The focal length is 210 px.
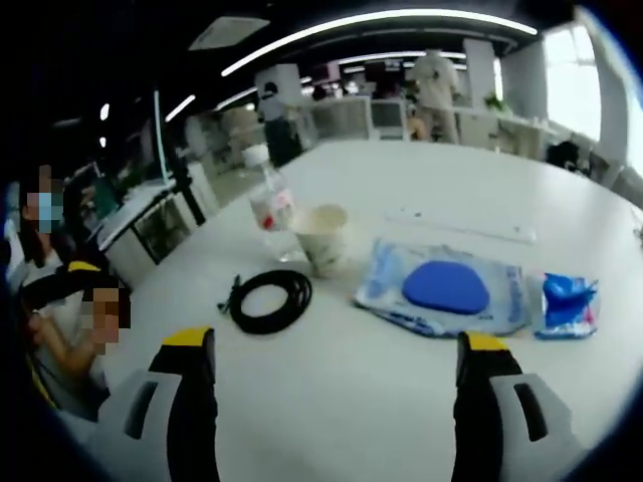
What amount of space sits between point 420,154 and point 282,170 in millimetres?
480

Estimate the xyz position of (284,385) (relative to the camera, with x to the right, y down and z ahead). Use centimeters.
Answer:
(-4.7, 14.7, 17.5)

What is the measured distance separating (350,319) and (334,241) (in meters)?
0.091

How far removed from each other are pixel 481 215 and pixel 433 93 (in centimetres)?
219.7

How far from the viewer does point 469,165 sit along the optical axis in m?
0.516

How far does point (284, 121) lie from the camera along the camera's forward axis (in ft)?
9.851

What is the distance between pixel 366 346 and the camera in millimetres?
198

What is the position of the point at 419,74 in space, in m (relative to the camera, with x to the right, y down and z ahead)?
(0.945, -1.774, 1.632)

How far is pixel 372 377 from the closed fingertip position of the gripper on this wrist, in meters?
0.091

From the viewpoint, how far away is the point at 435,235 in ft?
1.020

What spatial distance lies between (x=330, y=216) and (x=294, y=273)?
94 millimetres

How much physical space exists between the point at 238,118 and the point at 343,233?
17.703 feet

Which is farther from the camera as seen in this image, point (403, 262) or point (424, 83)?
point (424, 83)

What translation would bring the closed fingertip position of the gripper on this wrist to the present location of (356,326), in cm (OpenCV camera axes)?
(1.6, 4.0, 9.1)

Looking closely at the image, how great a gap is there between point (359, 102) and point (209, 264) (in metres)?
1.316

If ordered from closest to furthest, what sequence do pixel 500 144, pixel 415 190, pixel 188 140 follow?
pixel 415 190
pixel 500 144
pixel 188 140

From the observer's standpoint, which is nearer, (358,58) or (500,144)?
(500,144)

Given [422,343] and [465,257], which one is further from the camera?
[465,257]

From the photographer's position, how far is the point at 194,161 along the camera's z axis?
3942mm

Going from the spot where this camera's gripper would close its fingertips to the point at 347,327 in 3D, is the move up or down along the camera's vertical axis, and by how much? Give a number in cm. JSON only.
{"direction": "down", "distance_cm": 4.1}

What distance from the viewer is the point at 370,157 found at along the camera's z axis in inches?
26.17

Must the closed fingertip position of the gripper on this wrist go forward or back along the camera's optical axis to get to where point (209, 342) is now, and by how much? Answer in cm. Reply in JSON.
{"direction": "back", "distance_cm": 4.5}

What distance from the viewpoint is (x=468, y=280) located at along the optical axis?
21.6 cm

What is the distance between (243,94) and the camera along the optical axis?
4.035 metres

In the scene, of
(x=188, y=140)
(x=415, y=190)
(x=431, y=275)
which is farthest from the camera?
(x=188, y=140)

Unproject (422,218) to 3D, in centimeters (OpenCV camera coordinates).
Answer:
(16.1, -3.8, 35.2)

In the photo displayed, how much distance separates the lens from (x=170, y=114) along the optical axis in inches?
125.28
